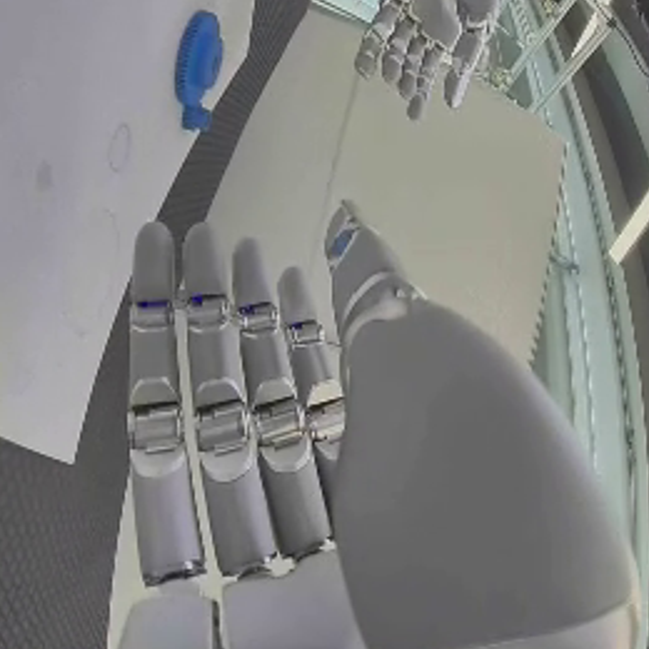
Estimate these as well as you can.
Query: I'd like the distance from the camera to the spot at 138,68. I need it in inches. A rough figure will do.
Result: 7 in
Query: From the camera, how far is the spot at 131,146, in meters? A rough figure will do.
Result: 0.20 m
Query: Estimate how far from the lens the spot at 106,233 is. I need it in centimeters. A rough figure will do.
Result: 20 cm
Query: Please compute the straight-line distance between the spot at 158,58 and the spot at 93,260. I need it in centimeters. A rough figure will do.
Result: 11 cm
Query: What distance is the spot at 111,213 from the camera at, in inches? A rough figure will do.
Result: 8 in
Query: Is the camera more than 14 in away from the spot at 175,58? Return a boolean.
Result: false
